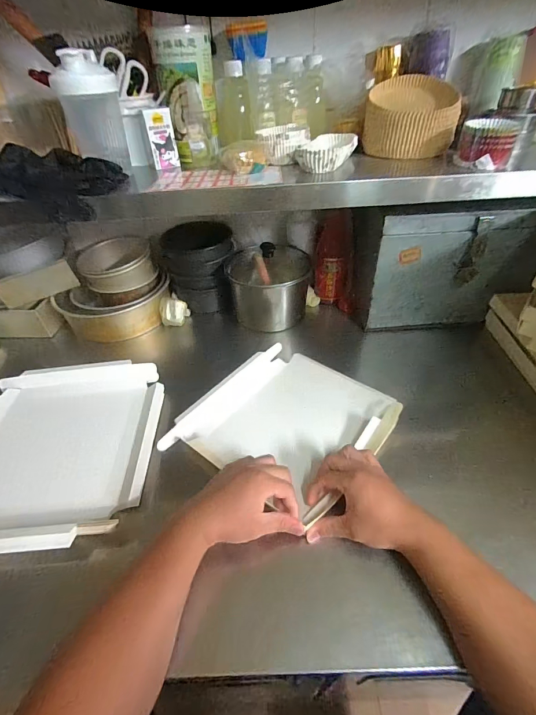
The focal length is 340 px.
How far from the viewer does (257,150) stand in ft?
1.862

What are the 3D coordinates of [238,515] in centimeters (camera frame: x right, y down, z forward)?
(-3.5, 18.6, 39.8)

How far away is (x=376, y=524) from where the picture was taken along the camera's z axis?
391mm

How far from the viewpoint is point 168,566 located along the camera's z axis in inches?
14.17

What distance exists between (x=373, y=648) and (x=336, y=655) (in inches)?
1.57

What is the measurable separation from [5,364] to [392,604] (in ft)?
2.808

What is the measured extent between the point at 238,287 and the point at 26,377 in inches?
17.42

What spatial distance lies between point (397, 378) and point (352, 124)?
51.8 centimetres

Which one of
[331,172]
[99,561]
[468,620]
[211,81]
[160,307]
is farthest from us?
[160,307]

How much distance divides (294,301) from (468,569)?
1.818 ft

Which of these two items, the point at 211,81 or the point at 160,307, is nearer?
the point at 211,81

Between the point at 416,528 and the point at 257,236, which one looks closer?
the point at 416,528

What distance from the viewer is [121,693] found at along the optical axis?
11.78 inches

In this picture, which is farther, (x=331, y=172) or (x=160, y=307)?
(x=160, y=307)

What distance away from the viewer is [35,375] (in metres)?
0.644

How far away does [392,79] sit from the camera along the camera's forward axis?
23.78 inches

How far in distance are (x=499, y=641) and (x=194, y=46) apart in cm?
85.8

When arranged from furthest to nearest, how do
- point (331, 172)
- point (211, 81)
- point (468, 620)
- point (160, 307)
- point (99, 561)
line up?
1. point (160, 307)
2. point (211, 81)
3. point (331, 172)
4. point (99, 561)
5. point (468, 620)

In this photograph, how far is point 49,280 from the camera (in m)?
0.730

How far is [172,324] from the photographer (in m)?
0.760

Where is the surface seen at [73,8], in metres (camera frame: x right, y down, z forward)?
(-0.335, -0.602, 0.584)

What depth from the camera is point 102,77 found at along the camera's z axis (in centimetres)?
50.3

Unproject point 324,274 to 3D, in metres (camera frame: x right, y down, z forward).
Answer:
(0.130, -0.190, 0.781)
